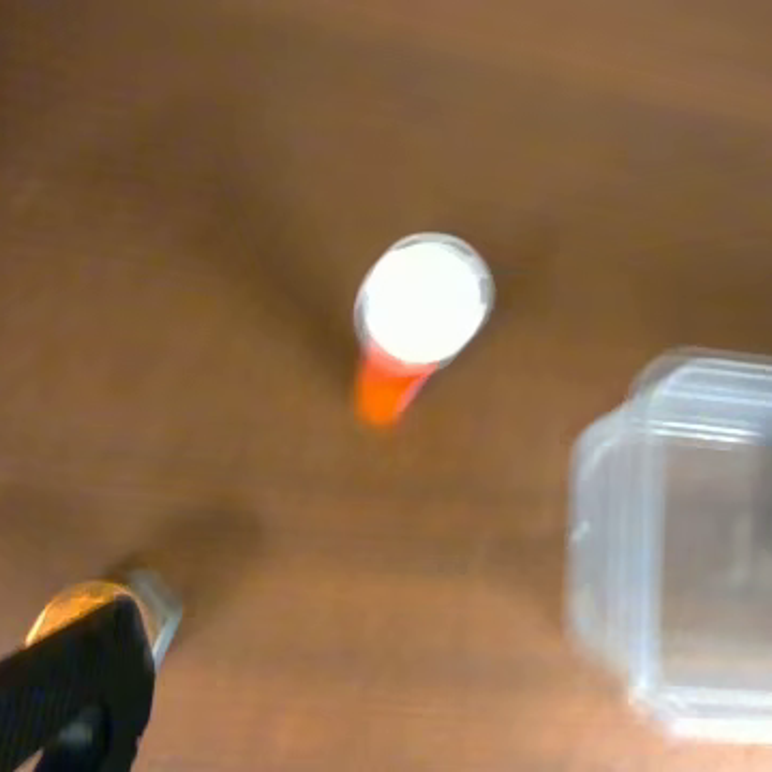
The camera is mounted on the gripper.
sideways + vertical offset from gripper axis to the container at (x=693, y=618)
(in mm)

Right by 101 mm, down by 186 mm.

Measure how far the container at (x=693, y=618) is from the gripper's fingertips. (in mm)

287 mm.

